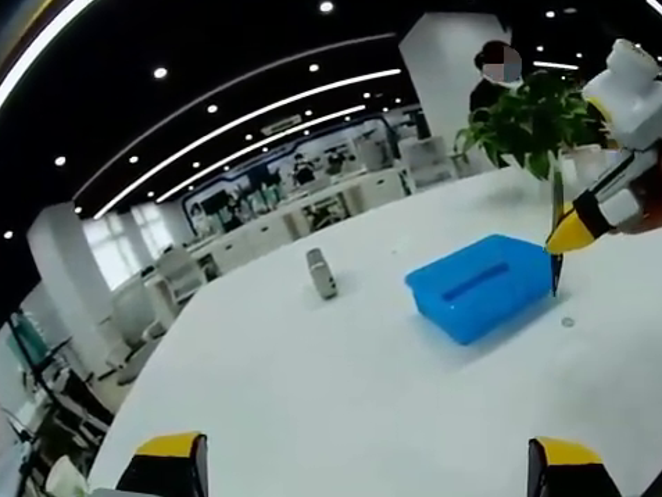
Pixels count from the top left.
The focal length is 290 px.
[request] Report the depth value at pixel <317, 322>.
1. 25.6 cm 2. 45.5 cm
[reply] 2.
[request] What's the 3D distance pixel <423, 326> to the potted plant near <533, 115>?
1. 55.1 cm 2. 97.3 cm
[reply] 1.
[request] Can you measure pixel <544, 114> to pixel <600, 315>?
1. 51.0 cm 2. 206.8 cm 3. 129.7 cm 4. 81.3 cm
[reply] 1.
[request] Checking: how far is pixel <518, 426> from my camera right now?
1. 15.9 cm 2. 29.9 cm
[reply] 1.
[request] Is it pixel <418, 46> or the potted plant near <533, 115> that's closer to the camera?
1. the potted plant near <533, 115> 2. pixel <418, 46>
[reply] 1.
